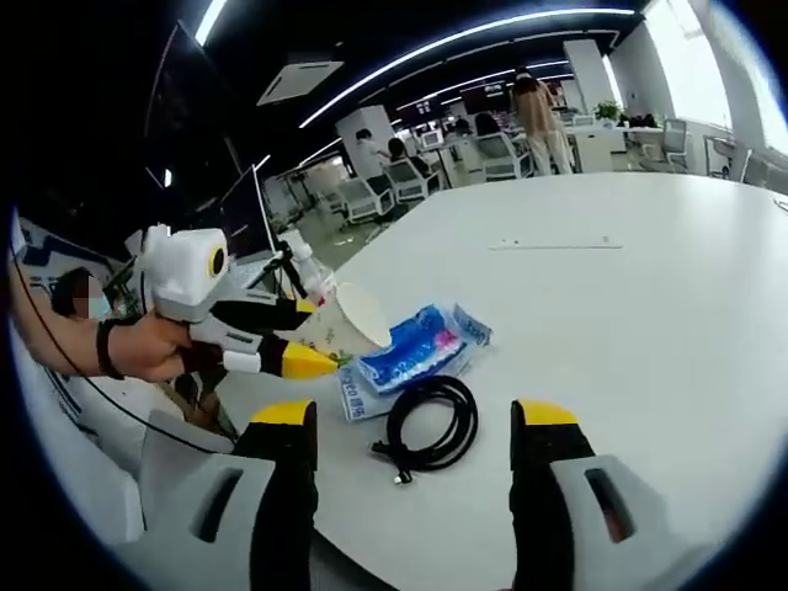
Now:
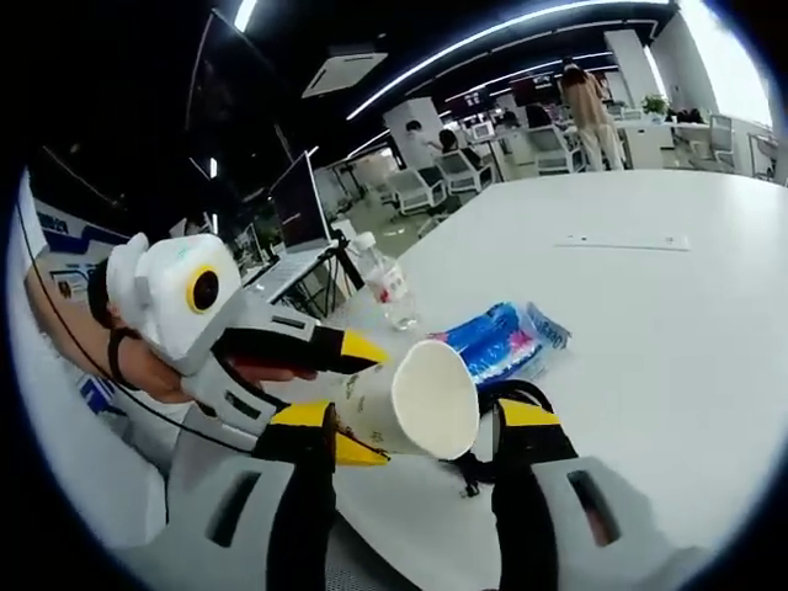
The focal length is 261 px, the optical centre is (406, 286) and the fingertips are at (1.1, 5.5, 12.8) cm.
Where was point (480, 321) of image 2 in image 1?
[409, 324]
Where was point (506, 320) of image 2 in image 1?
[431, 321]
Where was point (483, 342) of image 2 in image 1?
[411, 343]
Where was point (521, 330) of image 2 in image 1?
[446, 330]
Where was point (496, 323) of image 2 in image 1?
[422, 323]
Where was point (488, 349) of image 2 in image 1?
[415, 348]
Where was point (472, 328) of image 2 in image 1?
[401, 330]
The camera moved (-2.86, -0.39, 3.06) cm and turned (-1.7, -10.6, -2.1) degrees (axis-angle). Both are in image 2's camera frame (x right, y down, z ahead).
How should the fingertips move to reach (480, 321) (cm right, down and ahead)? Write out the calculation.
Same point in image 1: (409, 324)
Lens distortion: too large to triangulate
Depth ≈ 33.2 cm
Right of the camera ≈ 9.8 cm
Down from the camera ≈ 4.7 cm
From the fingertips = (right, down, depth) - fingertips = (9.8, 4.7, 33.2) - (1.1, 5.5, 12.8) = (8.7, -0.8, 20.4) cm
Would closing now pinch that exact spot? no
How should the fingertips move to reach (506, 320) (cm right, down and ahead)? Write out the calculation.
Same point in image 1: (431, 321)
Lens distortion: too large to triangulate
Depth ≈ 29.6 cm
Right of the camera ≈ 12.0 cm
Down from the camera ≈ 4.1 cm
From the fingertips = (right, down, depth) - fingertips = (12.0, 4.1, 29.6) - (1.1, 5.5, 12.8) = (10.9, -1.4, 16.8) cm
Would closing now pinch that exact spot? no
